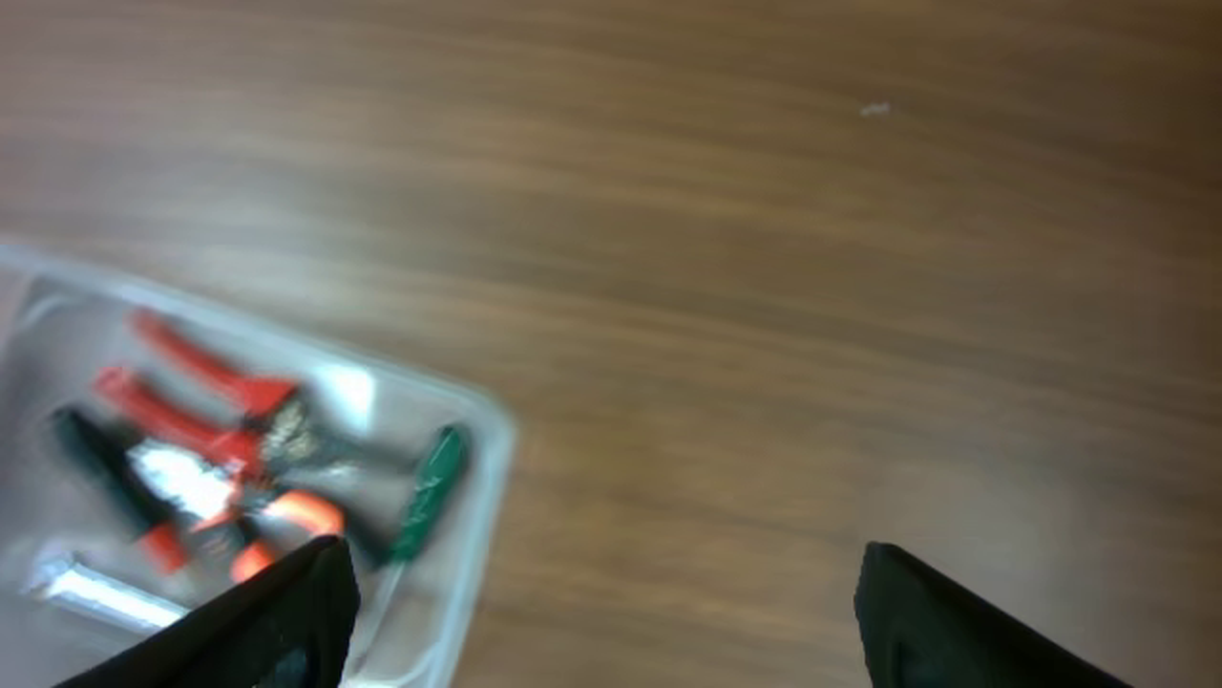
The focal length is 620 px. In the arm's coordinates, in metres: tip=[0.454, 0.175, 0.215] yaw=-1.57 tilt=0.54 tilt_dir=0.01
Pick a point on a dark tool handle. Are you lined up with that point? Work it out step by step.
Dark tool handle: at (90, 448)
Spot straight below the gripper: (608, 458)
Gap right in the picture ≈ -0.261 m
Gap up in the picture ≈ 0.002 m
Picture right, in the arm's axes = (cos(yaw), sin(yaw)) = (cos(-1.57), sin(-1.57)) = (0.001, -1.000)
Picture up, in the arm's axes = (-sin(yaw), cos(yaw)) = (1.000, 0.001)
Move = gap right × picture right + gap up × picture up = -0.261 × (0.001, -1.000) + 0.002 × (1.000, 0.001) = (0.002, 0.261) m
Goal = tip + move = (0.454, 0.175) + (0.002, 0.261) = (0.456, 0.436) m
Length of the move = √(0.002² + 0.261²) = 0.261 m
Lined up (within 0.02 m)? 0.261 ≥ 0.02, so no
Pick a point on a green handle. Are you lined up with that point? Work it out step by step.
Green handle: at (440, 474)
Spot straight below the gripper: (608, 458)
Gap right in the picture ≈ -0.086 m
Gap up in the picture ≈ -0.009 m
Picture right, in the arm's axes = (cos(yaw), sin(yaw)) = (cos(-1.57), sin(-1.57)) = (0.001, -1.000)
Picture up, in the arm's axes = (-sin(yaw), cos(yaw)) = (1.000, 0.001)
Move = gap right × picture right + gap up × picture up = -0.086 × (0.001, -1.000) + (-0.009) × (1.000, 0.001) = (-0.009, 0.086) m
Goal = tip + move = (0.454, 0.175) + (-0.009, 0.086) = (0.445, 0.261) m
Length of the move = √((-0.009)² + 0.086²) = 0.086 m
Lined up (within 0.02 m)? 0.086 ≥ 0.02, so no
